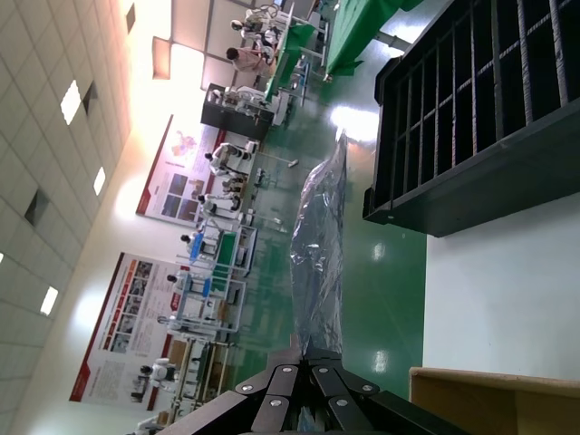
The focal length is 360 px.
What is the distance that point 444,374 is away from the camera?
0.373 meters

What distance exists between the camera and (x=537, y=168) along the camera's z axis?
1.342 feet

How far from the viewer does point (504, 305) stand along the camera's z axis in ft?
1.646

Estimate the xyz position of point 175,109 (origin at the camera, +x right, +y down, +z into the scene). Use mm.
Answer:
(-2827, -2688, 8933)

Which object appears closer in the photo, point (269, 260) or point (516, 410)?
point (516, 410)

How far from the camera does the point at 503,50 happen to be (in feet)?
1.528

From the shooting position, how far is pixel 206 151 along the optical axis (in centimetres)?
884.9

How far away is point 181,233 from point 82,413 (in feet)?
13.024

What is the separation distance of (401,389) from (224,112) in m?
7.669

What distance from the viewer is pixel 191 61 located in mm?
8699

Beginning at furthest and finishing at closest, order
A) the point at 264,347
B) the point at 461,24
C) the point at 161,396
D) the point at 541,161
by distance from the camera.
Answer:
1. the point at 161,396
2. the point at 264,347
3. the point at 461,24
4. the point at 541,161

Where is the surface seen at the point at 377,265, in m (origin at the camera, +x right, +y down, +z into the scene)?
(0.584, 0.320, 2.314)

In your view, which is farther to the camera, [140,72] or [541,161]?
[140,72]

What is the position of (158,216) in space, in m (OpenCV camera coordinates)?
(-2.973, 0.006, 8.161)

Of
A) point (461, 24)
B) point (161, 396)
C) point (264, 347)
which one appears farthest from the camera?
point (161, 396)

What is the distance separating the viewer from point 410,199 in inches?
20.96

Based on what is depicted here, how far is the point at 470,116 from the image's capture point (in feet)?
1.721

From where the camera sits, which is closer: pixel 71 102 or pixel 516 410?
pixel 516 410

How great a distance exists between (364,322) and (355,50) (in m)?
1.597

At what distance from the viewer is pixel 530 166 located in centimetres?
40.7

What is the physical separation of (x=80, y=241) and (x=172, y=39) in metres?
5.068

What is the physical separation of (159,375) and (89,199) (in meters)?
3.717

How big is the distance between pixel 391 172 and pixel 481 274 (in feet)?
0.753
